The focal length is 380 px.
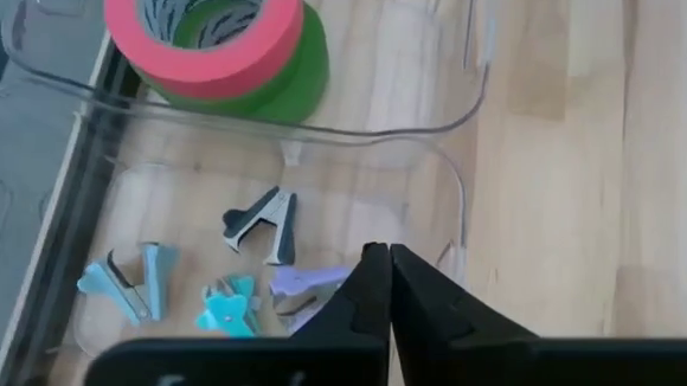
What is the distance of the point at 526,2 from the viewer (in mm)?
316

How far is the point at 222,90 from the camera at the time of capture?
23.7 centimetres

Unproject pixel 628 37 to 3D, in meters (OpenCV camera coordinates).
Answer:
(0.234, -0.128, 0.306)

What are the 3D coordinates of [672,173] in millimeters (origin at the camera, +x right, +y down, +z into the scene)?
(251, -15, 281)

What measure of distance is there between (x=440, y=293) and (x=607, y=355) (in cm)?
4.1

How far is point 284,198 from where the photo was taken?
0.272m

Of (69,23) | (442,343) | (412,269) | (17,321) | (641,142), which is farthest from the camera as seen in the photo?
(69,23)

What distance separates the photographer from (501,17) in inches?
12.35

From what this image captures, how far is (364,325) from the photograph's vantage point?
0.203ft

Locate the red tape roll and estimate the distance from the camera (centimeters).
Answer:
(205,34), 29.6 centimeters

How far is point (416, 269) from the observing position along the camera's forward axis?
0.282 ft

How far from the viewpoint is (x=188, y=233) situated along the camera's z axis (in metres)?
0.285

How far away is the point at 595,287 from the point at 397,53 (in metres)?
0.231

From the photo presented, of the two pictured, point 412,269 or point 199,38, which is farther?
point 199,38

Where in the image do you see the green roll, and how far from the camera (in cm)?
(300, 82), 27.8 cm

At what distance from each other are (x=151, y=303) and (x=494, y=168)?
26.2 centimetres

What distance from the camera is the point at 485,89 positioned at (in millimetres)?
301

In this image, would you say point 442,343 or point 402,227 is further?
point 402,227

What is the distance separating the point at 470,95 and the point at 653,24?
6.60 inches
